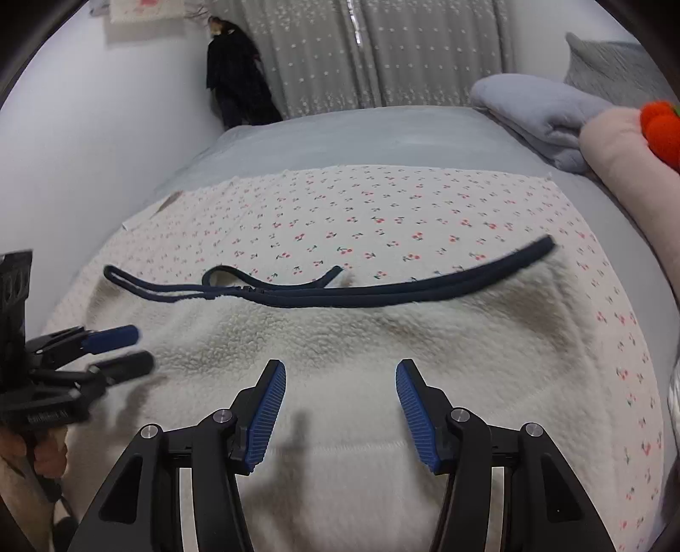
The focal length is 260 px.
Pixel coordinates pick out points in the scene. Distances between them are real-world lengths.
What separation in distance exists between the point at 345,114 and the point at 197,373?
4.143 feet

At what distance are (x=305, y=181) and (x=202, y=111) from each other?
1999 millimetres

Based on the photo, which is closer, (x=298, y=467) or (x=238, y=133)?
(x=298, y=467)

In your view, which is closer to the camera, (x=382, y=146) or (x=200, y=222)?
(x=200, y=222)

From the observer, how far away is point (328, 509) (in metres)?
0.106

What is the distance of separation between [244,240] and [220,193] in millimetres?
292

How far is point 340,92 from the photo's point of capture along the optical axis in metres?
1.642

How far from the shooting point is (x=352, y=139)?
67.6 centimetres

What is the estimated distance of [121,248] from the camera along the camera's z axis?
0.521 meters

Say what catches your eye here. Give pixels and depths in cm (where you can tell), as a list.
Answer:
- dark clothes [238,77]
- grey curtain [383,51]
- sheet came plain grey bedding [361,132]: 72.3 cm

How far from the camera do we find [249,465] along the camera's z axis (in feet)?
0.210

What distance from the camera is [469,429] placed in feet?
0.229

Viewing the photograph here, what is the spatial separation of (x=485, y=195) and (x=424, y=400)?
0.389m

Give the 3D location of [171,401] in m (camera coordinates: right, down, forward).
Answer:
(-0.131, 0.078, 0.160)

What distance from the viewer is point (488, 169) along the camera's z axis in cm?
43.0

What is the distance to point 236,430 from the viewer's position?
7.3cm

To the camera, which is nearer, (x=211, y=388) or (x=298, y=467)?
(x=298, y=467)

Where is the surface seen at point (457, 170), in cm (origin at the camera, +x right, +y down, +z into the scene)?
(22.4, -25.0, 43.4)
